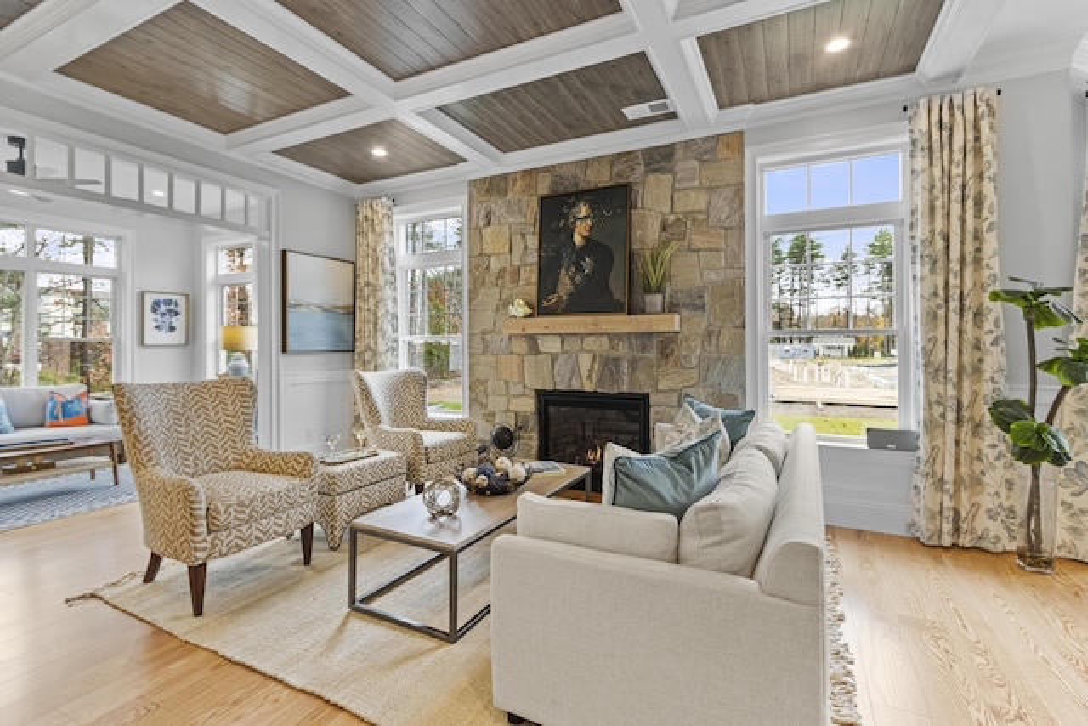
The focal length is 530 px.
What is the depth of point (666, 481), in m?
1.583
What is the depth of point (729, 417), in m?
2.828
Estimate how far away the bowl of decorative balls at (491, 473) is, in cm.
274.8
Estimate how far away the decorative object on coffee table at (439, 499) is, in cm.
239.6
